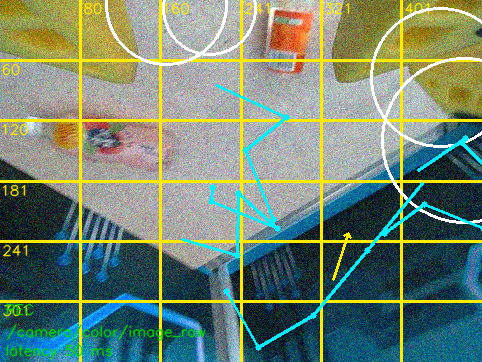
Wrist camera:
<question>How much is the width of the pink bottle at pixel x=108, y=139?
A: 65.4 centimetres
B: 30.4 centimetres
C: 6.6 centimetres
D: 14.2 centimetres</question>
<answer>C</answer>
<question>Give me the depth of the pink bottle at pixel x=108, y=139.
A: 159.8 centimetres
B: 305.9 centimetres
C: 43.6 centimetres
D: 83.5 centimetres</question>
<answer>C</answer>
